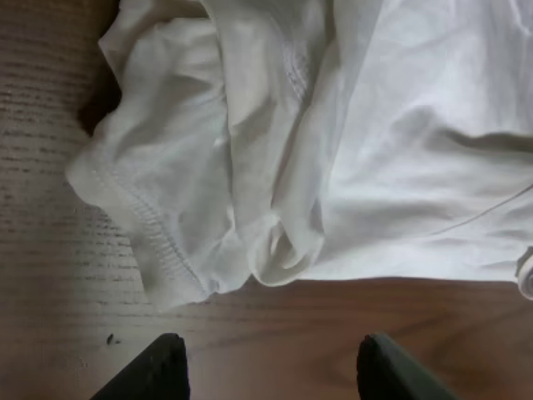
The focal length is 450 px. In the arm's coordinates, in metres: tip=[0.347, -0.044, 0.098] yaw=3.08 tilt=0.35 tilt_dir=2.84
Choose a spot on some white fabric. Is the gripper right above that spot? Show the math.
White fabric: pixel (360, 127)
Going straight down, the gripper lands at: (196, 183)
Error right in the image ≈ 0.061 m
Error up in the image ≈ 0.016 m
Image right, in the arm's axes = (cos(yaw), sin(yaw)) = (cos(3.08), sin(3.08)) = (-0.998, 0.062)
Image up, in the arm's axes = (-sin(yaw), cos(yaw)) = (-0.062, -0.998)
Move = error right * image right + error up * image up = 0.061 * (-0.998, 0.062) + 0.016 * (-0.062, -0.998) = (-0.062, -0.012) m
Goal = tip + move = (0.347, -0.044) + (-0.062, -0.012) = (0.285, -0.056) m
Length of the move = sqrt((-0.062)^2 + (-0.012)^2) = 0.063 m
Lined up (within 0.02 m)? 0.063 >= 0.02, so no
